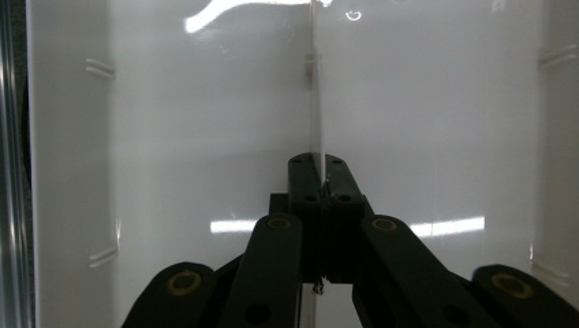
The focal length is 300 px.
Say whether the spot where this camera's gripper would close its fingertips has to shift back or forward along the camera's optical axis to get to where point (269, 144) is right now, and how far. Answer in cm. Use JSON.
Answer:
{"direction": "forward", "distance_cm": 2.6}

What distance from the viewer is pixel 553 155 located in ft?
0.445

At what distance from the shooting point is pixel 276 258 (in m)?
0.062

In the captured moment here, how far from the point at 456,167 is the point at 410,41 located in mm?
62

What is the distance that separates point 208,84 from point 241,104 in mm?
18

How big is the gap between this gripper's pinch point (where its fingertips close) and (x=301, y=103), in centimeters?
4.4

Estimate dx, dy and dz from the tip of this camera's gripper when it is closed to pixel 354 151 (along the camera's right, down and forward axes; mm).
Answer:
(21, -14, 25)

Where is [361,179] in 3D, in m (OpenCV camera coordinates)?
(0.034, 0.007, 0.139)

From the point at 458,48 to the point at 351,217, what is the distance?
0.107 meters

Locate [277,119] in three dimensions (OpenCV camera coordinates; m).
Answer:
(-0.006, -0.021, 0.139)

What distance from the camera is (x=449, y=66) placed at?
13.6 centimetres

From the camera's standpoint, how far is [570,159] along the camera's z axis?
13.5 centimetres

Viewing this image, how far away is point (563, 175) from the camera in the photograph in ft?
0.445

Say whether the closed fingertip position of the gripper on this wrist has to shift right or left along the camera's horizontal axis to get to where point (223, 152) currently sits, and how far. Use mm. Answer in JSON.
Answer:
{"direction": "left", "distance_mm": 41}

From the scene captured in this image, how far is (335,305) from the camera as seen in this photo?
13.8cm

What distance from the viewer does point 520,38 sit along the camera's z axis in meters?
0.135

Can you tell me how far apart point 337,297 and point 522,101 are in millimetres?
124

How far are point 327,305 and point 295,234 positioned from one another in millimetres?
86

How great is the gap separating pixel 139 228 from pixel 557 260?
187mm

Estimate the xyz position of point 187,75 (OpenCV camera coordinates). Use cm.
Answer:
(-4.8, -4.2, 14.0)

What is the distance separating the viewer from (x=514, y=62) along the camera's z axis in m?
0.135

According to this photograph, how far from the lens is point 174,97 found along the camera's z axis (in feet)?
0.460
